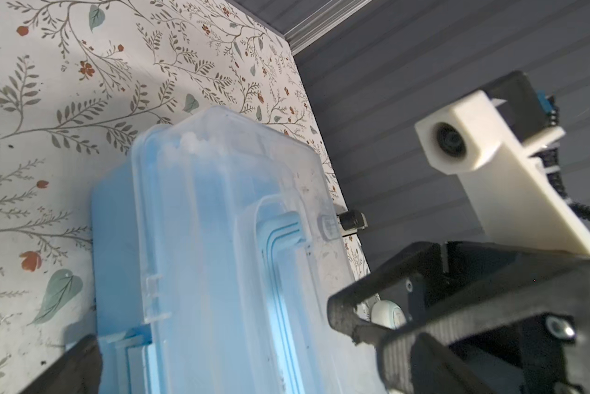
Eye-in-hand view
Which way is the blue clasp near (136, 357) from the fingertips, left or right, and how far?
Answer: For the blue clasp near (136, 357): 51 mm left.
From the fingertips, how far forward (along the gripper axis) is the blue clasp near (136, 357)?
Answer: Roughly 28 mm.
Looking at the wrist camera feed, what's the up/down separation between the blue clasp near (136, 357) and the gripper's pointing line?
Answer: Target offset 41 mm down.
